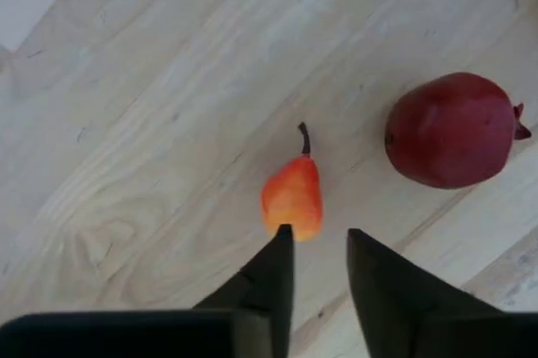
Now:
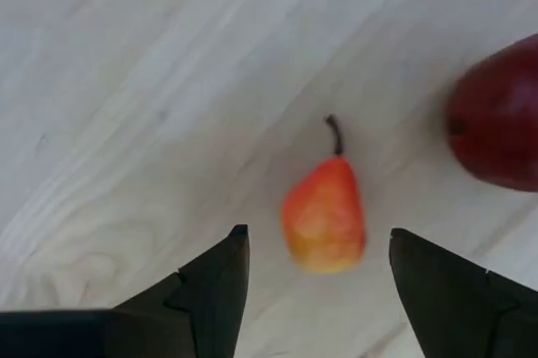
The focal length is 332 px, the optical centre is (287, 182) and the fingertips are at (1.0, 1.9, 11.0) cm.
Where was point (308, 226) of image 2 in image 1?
[281, 206]
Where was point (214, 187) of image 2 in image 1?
[211, 173]
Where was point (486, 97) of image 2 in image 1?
[407, 119]
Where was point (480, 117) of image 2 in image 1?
[402, 133]
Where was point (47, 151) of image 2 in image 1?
[85, 141]
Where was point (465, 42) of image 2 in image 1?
[407, 70]
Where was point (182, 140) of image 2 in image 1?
[188, 137]
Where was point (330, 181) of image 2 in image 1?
[298, 174]
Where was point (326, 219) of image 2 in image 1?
[294, 202]
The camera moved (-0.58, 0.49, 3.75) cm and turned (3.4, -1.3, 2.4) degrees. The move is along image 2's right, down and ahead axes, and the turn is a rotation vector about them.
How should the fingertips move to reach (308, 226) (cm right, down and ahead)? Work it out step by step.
Match in image 1: (281, 206)
Lens distortion: small
Corrected for the turn = (281, 206) rotated by (-3.4, 1.3, -2.4) degrees = (290, 226)
Parallax in x = 290 − 308 = -18 px
Pixels from centre = 290 − 287 = 3 px
Depth = (focal length × move right − pixels from centre × move ahead) ÷ parallax = (332 × (-0.58) − 3 × 3.75) ÷ (-18) = (-192.56 − 11.25) ÷ (-18) = -203.81 ÷ (-18) = 11.3 cm
Right of the camera = (x − centre x) × depth ÷ focal length = (308 − 287) × 11.3 ÷ 332 = 0.7 cm
Down from the camera = (y − centre y) × depth ÷ focal length = (226 − 182) × 11.3 ÷ 332 = 1.5 cm
Offset = (right, down, depth) − fingertips = (0.7, 1.5, 11.3) − (1.0, 1.9, 11.0) = (-0.3, -0.4, 0.3) cm
Between the fingers? yes
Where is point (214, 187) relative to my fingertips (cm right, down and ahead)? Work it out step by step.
Match in image 1: (211, 173)
Lens distortion: small
Corrected for the turn = (211, 173) rotated by (-3.4, 1.3, -2.4) degrees = (219, 196)
Parallax in y = 196 − 187 = 9 px, too small to triangulate
Estimated depth ≈ 11.9 cm
Right of the camera = (x − centre x) × depth ÷ focal length = (214 − 287) × 11.9 ÷ 332 = -2.6 cm
Down from the camera = (y − centre y) × depth ÷ focal length = (187 − 182) × 11.9 ÷ 332 = 0.2 cm
Offset = (right, down, depth) − fingertips = (-2.6, 0.2, 11.9) − (1.0, 1.9, 11.0) = (-3.6, -1.7, 0.9) cm
Between the fingers? maybe
